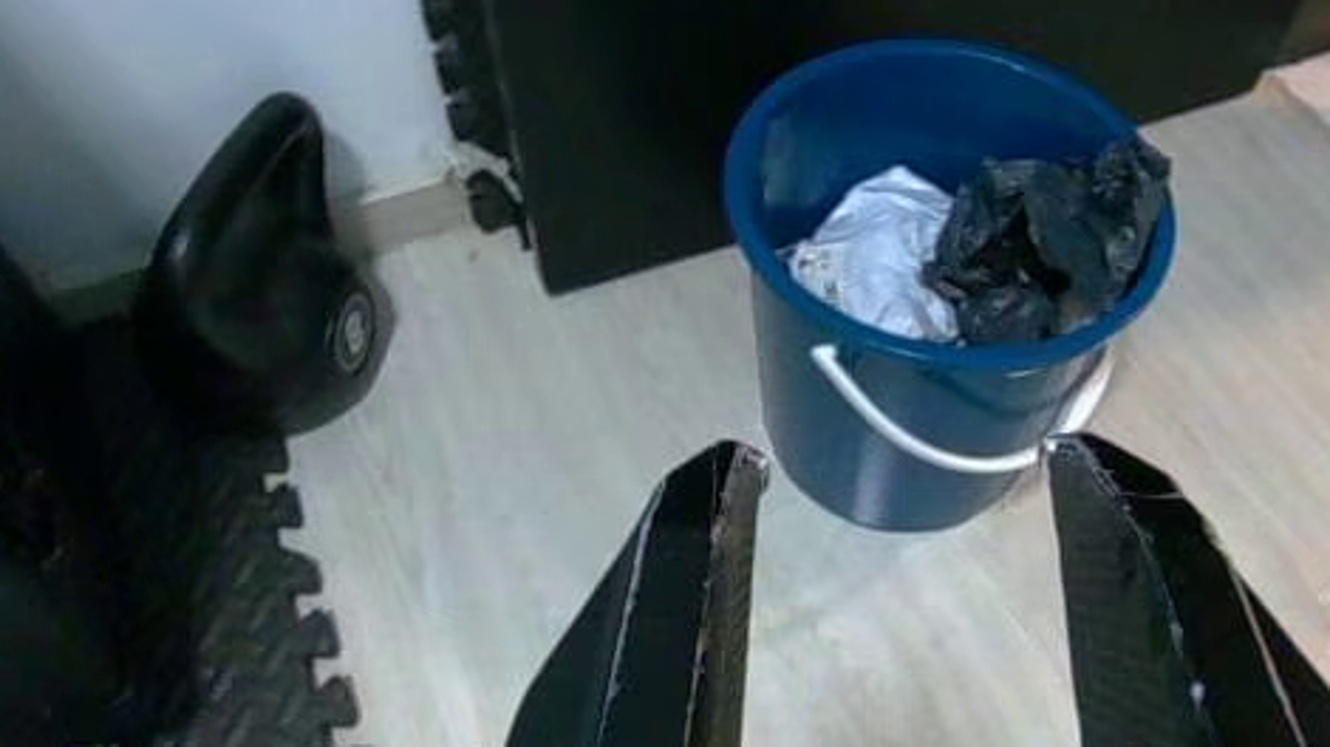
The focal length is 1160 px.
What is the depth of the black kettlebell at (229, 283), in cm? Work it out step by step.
Physical size ≈ 15.6 cm
Edges: (134, 316), (337, 246)
Apparent size = √((337 − 134)² + (316 − 246)²) = 215 px
Distance from the camera = focal length × physical size ÷ apparent size = 1160 × 15.6 ÷ 215 = 84.2 cm
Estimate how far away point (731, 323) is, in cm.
102.4
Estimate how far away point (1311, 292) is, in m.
1.094
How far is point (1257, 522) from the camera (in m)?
0.933
